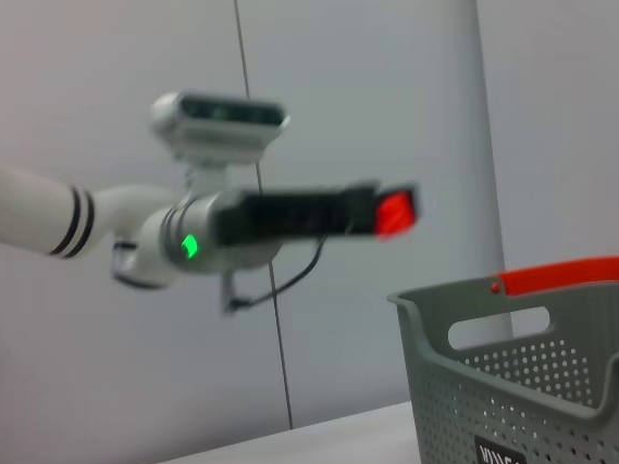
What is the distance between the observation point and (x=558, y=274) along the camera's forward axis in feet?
2.080

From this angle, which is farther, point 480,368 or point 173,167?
point 173,167

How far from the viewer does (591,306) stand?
0.632 meters

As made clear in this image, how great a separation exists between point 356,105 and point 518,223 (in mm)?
274

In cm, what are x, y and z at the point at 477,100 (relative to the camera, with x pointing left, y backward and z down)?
(-24.1, -94.8, -18.9)

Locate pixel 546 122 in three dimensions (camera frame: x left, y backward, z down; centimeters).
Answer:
(-29.3, -81.7, -13.6)

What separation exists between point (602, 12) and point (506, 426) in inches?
19.72

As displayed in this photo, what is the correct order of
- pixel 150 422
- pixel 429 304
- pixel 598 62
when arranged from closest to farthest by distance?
pixel 429 304
pixel 598 62
pixel 150 422

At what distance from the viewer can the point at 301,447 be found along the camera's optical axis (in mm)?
770

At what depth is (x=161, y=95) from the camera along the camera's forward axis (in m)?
0.820

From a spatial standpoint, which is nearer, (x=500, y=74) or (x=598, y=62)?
(x=598, y=62)

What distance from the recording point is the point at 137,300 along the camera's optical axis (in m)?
0.821

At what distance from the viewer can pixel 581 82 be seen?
0.747 m

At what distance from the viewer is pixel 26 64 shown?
0.773 metres

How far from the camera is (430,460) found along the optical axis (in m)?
0.531

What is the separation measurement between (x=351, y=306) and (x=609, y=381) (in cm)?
60.2

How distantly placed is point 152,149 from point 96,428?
34.6 centimetres

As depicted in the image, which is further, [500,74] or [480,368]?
[500,74]

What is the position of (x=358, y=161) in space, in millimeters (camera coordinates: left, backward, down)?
(-67, -903, -97)

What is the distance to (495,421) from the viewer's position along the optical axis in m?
0.415

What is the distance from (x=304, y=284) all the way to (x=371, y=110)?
25.6 cm

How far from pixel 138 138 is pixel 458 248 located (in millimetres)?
469

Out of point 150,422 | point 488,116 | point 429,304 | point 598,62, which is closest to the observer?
point 429,304
